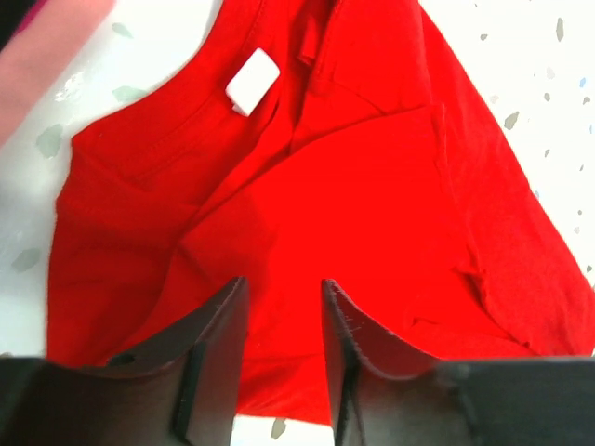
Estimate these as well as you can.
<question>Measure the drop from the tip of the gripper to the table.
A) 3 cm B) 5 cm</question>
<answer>B) 5 cm</answer>
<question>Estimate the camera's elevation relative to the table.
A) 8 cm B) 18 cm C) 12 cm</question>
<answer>B) 18 cm</answer>
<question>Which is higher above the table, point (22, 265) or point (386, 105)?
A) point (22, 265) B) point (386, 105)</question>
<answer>B) point (386, 105)</answer>
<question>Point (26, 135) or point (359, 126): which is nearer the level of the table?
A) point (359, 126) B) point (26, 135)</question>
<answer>B) point (26, 135)</answer>
